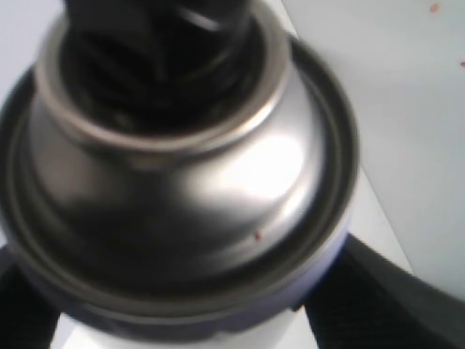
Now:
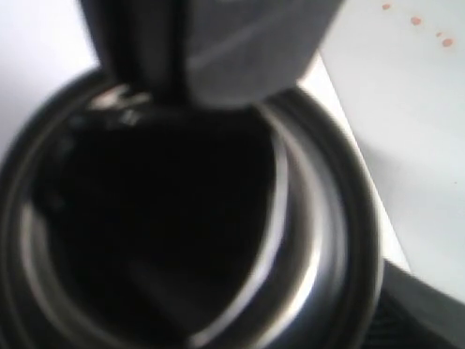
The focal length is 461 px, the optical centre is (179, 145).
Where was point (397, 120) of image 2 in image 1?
[333, 19]
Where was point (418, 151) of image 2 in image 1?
[354, 45]
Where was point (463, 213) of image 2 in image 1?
[395, 97]
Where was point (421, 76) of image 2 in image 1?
out of view
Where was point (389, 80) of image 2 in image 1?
out of view
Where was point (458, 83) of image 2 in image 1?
out of view
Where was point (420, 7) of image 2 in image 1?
out of view
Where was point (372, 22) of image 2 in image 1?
out of view
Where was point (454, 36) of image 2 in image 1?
out of view
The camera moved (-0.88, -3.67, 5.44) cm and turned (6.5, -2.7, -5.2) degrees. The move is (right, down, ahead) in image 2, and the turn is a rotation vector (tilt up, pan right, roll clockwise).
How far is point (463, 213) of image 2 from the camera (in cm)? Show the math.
Match in image 1: (395, 97)
Lens distortion: small
Corrected for the turn = (395, 97) rotated by (-6.5, 2.7, 5.2) degrees = (423, 170)
Shift in y = 170 - 213 = -43 px
Pixels from centre = 170 - 145 = 25 px
Depth = (focal length × move down - pixels from centre × move ahead) / shift = (461 × (-3.67) - 25 × 5.44) / (-43) = (-1691.87 - 136) / (-43) = -1827.87 / (-43) = 42.5 cm
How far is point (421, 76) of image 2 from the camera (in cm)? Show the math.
Match in image 1: out of view, so can't triangulate
Depth by eye ≈ 38.5 cm
